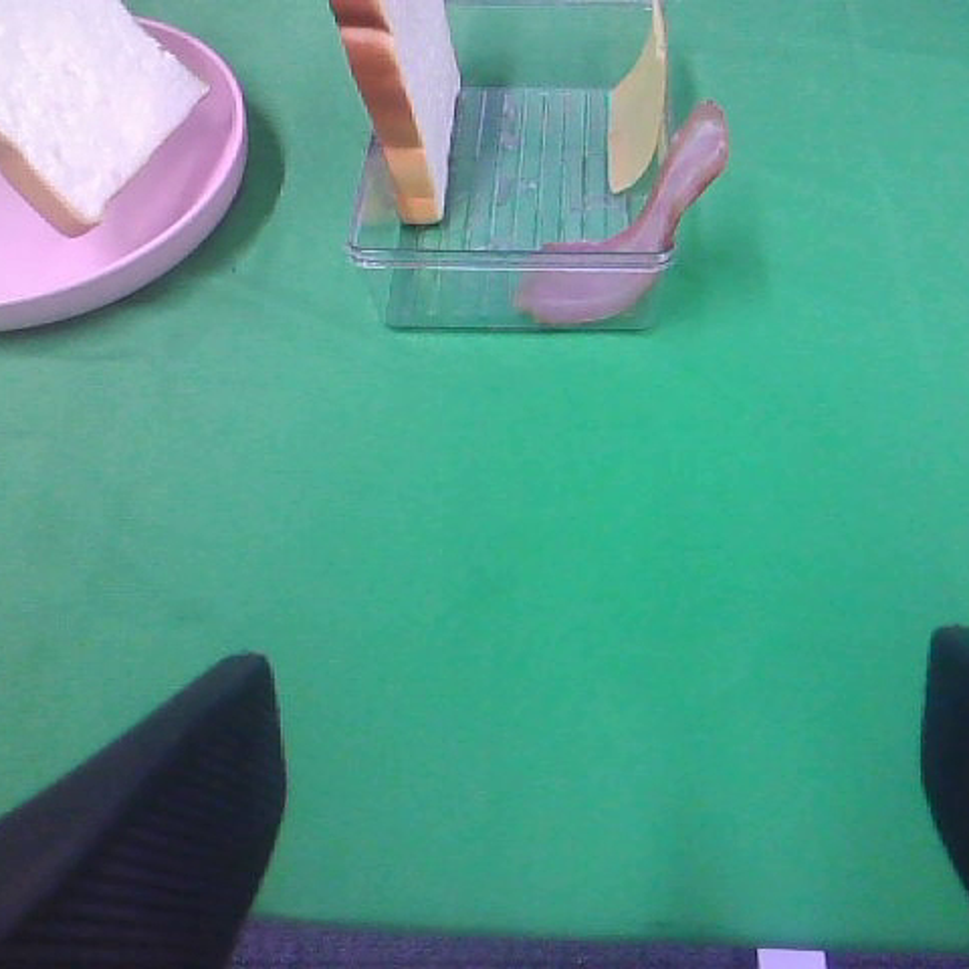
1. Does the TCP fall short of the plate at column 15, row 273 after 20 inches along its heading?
no
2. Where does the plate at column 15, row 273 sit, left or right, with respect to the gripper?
left
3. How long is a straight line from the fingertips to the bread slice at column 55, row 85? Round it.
around 41 centimetres
